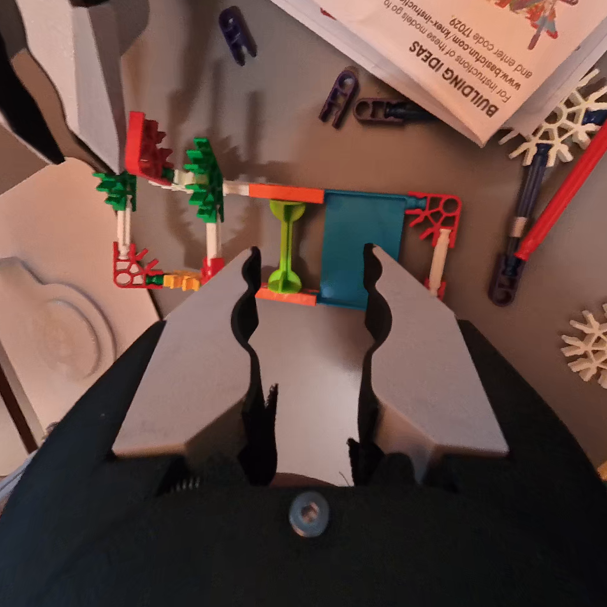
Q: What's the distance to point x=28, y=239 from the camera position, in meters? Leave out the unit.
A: 0.24
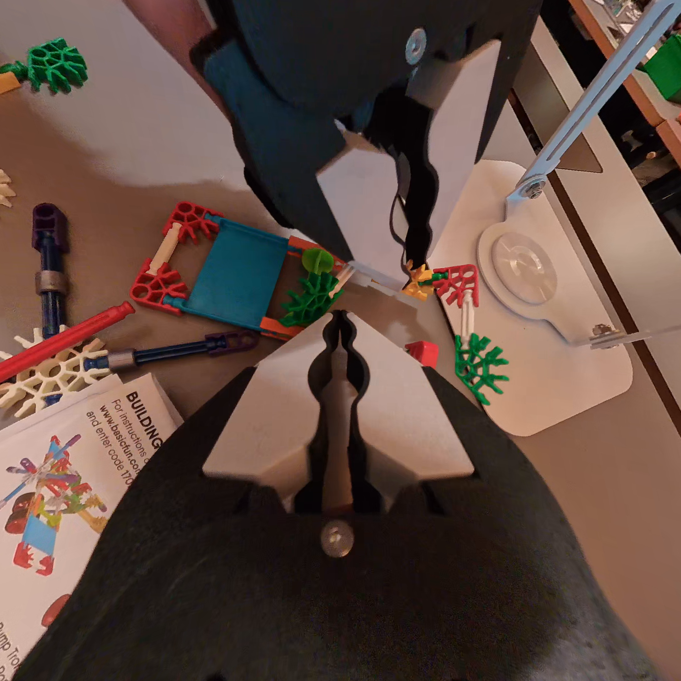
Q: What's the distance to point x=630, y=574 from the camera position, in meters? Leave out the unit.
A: 0.18
